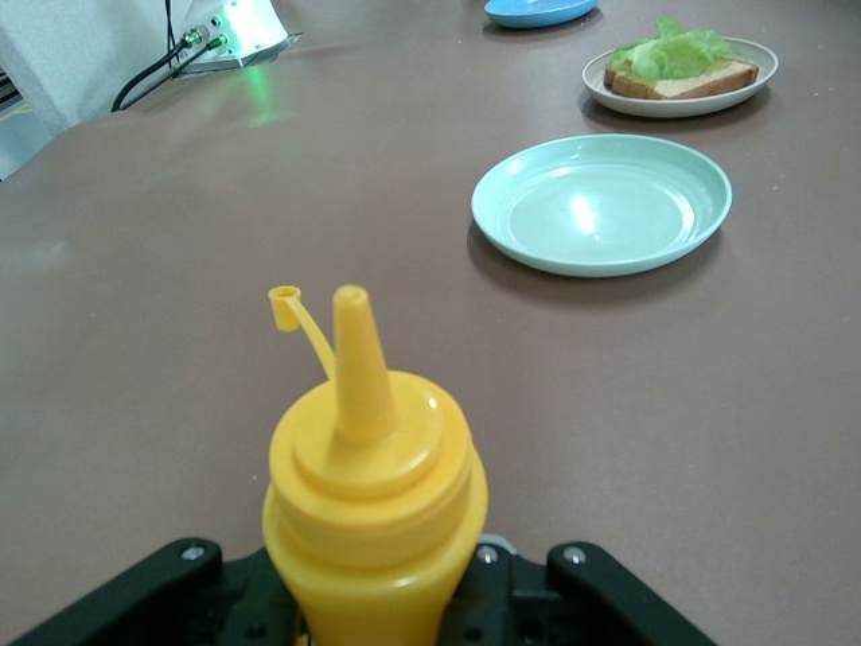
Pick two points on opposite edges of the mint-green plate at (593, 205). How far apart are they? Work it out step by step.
Real size ≈ 19.3 cm
Opposite edges: (472, 205), (729, 205)
Size in pixels = 729 − 472 = 257 px
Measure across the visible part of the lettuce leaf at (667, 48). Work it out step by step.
Real size ≈ 11.9 cm
Opposite edges: (616, 52), (728, 45)
Size in pixels = √((728 − 616)² + (52 − 45)²) = 112 px
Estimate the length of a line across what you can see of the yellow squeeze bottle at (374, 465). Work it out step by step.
Real size ≈ 4.1 cm
Opposite edges: (271, 465), (482, 465)
Size in pixels = 482 − 271 = 211 px
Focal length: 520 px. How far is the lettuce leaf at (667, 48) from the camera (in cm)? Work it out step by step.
Distance = focal length × real size / size in pixels = 520 × 11.9 / 112 = 55.2 cm
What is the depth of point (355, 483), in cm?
8.6
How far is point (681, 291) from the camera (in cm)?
35.4
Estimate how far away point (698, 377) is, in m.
0.302
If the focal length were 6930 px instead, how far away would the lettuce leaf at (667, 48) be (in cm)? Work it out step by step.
Distance = focal length × real size / size in pixels = 6930 × 11.9 / 112 = 736.3 cm
